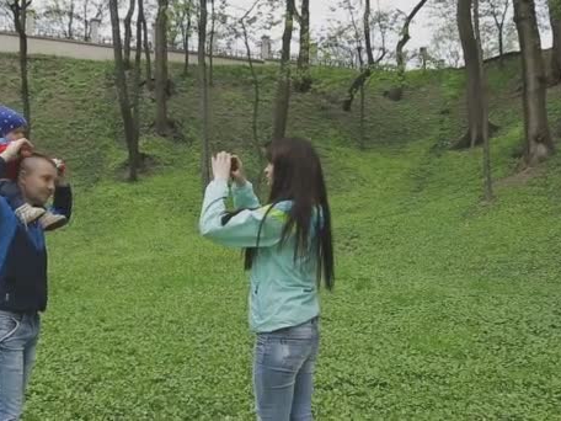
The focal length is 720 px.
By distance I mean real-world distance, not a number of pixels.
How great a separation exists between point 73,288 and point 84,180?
31.6 ft

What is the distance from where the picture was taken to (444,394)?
506 centimetres

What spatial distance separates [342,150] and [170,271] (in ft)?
40.5

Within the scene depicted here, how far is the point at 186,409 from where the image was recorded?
15.5ft

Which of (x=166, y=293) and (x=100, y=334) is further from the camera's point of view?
(x=166, y=293)

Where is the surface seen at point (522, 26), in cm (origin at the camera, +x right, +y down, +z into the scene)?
(515, -392, 1555)

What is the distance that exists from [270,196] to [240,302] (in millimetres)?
5644

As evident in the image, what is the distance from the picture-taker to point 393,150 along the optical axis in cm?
2305

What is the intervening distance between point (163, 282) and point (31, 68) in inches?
746

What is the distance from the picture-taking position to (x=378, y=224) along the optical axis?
47.4 feet

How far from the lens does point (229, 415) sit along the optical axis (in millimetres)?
4635

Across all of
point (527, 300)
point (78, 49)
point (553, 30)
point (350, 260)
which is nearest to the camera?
point (527, 300)

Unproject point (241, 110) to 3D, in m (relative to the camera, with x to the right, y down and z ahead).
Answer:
(-1.34, -3.45, 24.73)

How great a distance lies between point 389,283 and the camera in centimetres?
946

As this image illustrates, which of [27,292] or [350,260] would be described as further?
[350,260]

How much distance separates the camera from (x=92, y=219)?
16126mm

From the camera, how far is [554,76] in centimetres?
2290

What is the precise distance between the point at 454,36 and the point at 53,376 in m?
38.5

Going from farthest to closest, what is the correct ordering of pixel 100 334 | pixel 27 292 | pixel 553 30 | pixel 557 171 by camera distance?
1. pixel 553 30
2. pixel 557 171
3. pixel 100 334
4. pixel 27 292

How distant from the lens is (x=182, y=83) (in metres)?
26.2

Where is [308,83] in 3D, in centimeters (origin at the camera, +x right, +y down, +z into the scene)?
(101, -466, 2637)

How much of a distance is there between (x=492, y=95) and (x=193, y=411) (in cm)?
2324

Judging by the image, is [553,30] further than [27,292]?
Yes
